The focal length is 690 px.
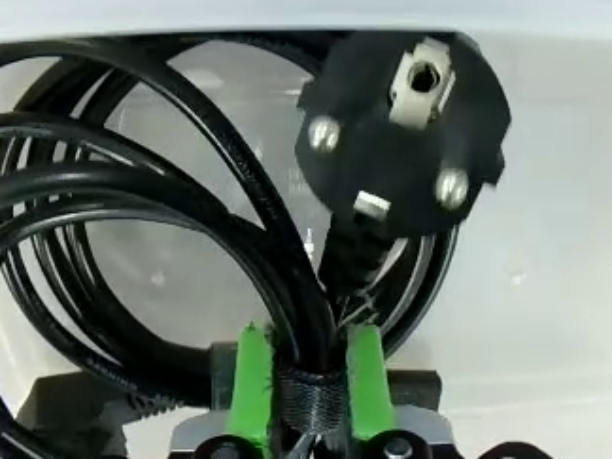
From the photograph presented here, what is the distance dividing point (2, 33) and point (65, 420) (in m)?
0.154

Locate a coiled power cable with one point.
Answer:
(72, 212)

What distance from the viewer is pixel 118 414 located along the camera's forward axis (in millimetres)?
207

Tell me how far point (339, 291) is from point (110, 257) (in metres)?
0.088

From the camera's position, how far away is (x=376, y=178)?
12.5 cm

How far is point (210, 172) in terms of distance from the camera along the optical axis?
188 mm

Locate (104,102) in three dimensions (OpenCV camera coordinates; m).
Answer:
(-0.050, -0.031, 0.163)

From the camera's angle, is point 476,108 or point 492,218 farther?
point 492,218

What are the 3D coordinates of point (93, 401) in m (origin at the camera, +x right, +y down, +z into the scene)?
(-0.067, 0.055, 0.206)

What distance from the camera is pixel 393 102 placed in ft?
0.390

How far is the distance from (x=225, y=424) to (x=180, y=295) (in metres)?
0.097

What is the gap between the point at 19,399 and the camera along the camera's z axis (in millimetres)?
228

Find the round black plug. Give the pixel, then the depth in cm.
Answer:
[405,131], 12.1 cm

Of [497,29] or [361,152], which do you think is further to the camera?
[361,152]

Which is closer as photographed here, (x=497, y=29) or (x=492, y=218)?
(x=497, y=29)

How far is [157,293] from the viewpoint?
0.694ft

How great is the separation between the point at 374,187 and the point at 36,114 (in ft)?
0.254

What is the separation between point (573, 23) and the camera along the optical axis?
7.9 centimetres

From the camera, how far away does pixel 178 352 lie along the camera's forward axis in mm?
199
